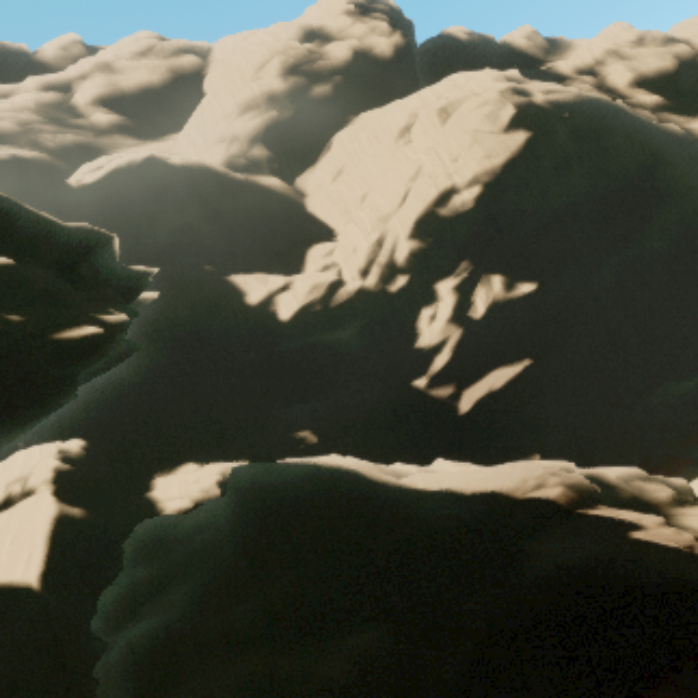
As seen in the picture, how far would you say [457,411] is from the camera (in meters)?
52.5

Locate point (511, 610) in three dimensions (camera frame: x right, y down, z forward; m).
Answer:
(4.01, 6.24, 17.09)

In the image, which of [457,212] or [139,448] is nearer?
[139,448]

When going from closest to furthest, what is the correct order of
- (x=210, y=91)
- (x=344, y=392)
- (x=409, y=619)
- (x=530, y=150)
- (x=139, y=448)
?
(x=409, y=619), (x=139, y=448), (x=344, y=392), (x=530, y=150), (x=210, y=91)

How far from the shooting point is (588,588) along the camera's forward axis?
16.8m

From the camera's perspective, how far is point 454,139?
192ft

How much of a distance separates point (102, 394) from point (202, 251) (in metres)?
18.0

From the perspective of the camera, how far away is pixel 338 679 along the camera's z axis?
691 inches

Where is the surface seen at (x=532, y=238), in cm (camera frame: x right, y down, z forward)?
(1564, -943, 5627)

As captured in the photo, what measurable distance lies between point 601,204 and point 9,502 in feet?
165

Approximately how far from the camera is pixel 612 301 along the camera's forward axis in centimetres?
5657

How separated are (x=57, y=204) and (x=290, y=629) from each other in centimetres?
5724

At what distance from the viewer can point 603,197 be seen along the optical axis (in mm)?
60060

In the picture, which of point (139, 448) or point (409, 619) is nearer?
point (409, 619)

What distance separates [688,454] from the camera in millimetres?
52778

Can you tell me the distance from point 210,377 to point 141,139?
39861mm

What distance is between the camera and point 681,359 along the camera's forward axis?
53.6 metres

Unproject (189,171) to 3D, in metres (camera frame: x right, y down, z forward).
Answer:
(-14.70, -17.01, 66.59)

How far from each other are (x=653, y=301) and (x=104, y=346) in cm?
5455

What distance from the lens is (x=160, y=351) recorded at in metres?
56.1

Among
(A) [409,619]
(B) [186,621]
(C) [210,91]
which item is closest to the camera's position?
(A) [409,619]

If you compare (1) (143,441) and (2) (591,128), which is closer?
(1) (143,441)

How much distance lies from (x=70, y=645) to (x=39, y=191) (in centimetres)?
4552
